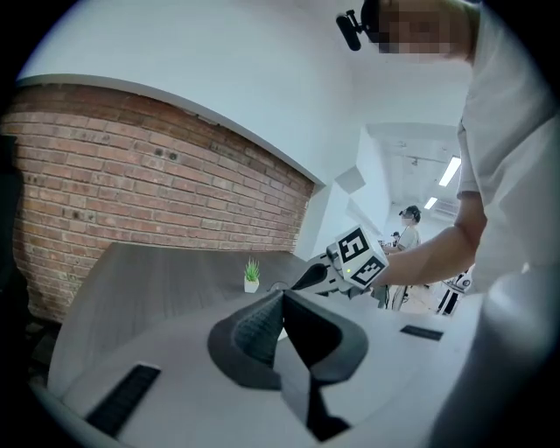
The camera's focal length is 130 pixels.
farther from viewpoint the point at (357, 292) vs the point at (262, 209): The point at (262, 209)
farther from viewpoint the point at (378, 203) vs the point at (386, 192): The point at (386, 192)
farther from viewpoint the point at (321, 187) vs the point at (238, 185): The point at (321, 187)
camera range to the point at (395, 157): 216.7 centimeters
